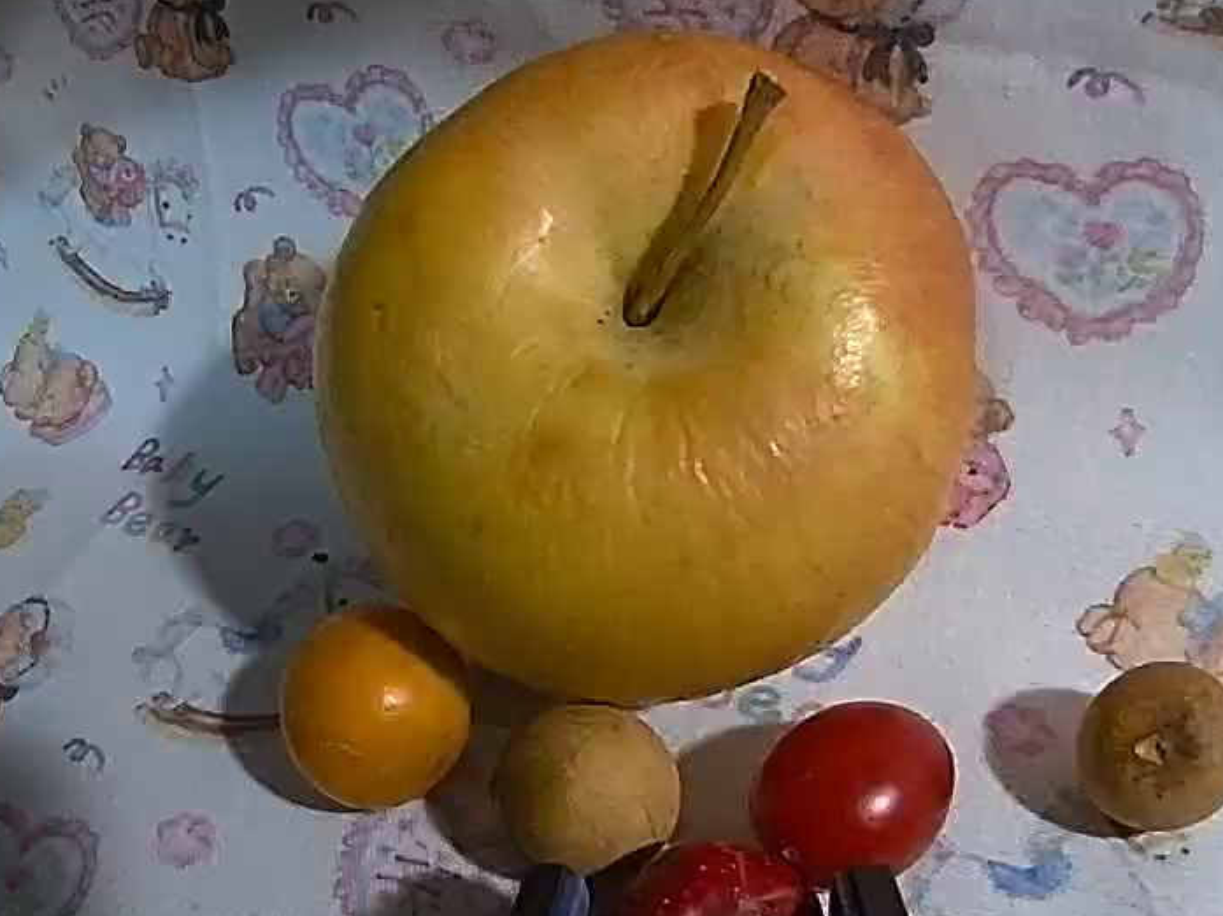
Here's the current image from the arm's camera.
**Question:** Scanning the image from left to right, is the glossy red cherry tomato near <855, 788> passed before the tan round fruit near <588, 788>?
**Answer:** No.

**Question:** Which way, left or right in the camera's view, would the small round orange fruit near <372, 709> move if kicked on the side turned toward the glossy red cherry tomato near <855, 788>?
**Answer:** Left.

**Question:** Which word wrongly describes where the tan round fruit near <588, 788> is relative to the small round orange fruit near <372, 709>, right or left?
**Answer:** Left.

